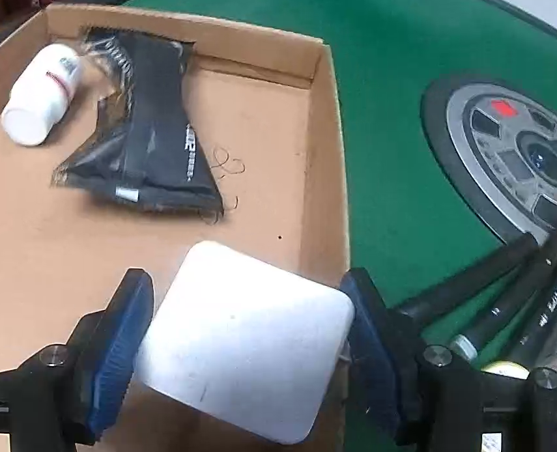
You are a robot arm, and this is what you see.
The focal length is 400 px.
<question>checking depth order, the surface at [445, 45] or the surface at [121, 253] nearer the camera? Reply in plain English.</question>
<answer>Should be the surface at [121, 253].</answer>
<question>I want to know how far the surface at [361, 238] is from the surface at [537, 109]. Answer in cm. Round it. Reply in plain English.</question>
<answer>About 26 cm, straight-line.</answer>
<question>How far does the surface at [381, 223] lie from the point of view of this shot (cm)? Round it. Reply in plain English.</question>
<answer>The surface at [381, 223] sits about 20 cm away.</answer>
<question>How far is the surface at [121, 253] from the surface at [309, 399] (cm)? Round it. Reply in plain English.</question>
<answer>Estimated: 11 cm.</answer>
<question>Would you say the surface at [537, 109] sits under 70 cm away from the camera? Return a boolean.</question>
<answer>True</answer>
<question>Give the 3D distance separating the surface at [445, 45] and the surface at [381, 223]. Answer in cm. Round it. Reply in plain English.</question>
<answer>Around 26 cm, point to point.</answer>
<question>Is it the case that the surface at [361, 238] is closer to the camera than the surface at [309, 399]? Return a boolean.</question>
<answer>False</answer>
